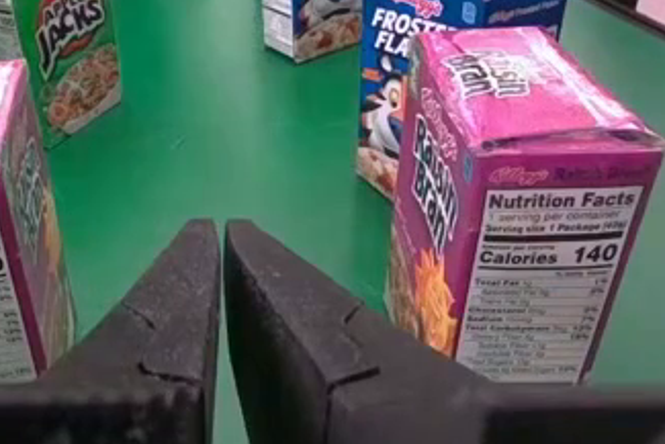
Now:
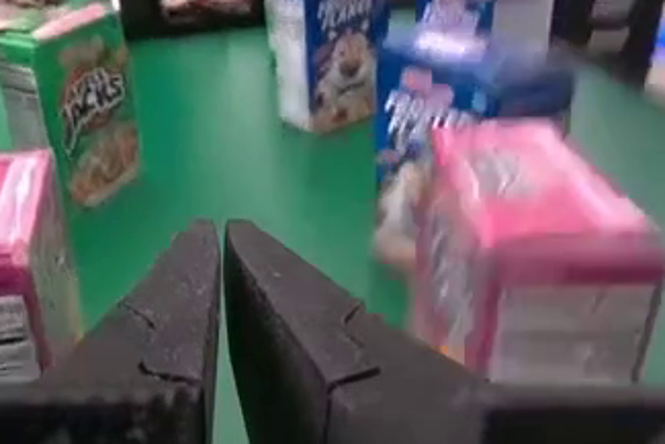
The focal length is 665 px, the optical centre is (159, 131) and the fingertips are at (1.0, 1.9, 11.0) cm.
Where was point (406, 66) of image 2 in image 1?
out of view
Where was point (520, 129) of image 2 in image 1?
[509, 33]
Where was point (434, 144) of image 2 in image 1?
[421, 49]
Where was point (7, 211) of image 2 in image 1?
out of view
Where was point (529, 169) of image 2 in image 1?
[518, 70]
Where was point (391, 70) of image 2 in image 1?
out of view
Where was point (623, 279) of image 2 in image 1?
[610, 178]
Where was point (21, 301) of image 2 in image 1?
out of view
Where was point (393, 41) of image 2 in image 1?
out of view
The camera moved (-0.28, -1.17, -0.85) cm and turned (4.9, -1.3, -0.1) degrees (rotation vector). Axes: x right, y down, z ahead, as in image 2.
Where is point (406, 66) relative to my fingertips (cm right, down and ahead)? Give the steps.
In image 1: out of view, so can't triangulate
Depth ≈ 29.4 cm
Right of the camera = (x − centre x) × depth / focal length = (406 − 159) × 29.4 / 665 = 10.9 cm
Down from the camera = (y − centre y) × depth / focal length = (66 − 131) × 29.4 / 665 = -2.9 cm
From the fingertips = (right, down, depth) − fingertips = (10.9, -2.9, 29.4) − (1.0, 1.9, 11.0) = (9.9, -4.8, 18.4) cm
Between the fingers? no
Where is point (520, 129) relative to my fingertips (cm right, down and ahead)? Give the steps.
In image 1: (509, 33)
Lens distortion: small
With the camera's turn undone = (509, 33) rotated by (-4.9, 1.3, 0.1) degrees = (525, 90)
Shift in y = 90 − 129 = -39 px
Pixels from centre = 90 − 131 = -41 px
Depth = (focal length × move down − pixels from centre × move ahead) / shift = (665 × (-1.17) − (-41) × (-0.85)) / (-39) = (-778.05 − 34.85) / (-39) = -812.9 / (-39) = 20.8 cm
Right of the camera = (x − centre x) × depth / focal length = (520 − 159) × 20.8 / 665 = 11.3 cm
Down from the camera = (y − centre y) × depth / focal length = (129 − 131) × 20.8 / 665 = -0.1 cm
From the fingertips = (right, down, depth) − fingertips = (11.3, -0.1, 20.8) − (1.0, 1.9, 11.0) = (10.3, -2.0, 9.8) cm
Between the fingers? no
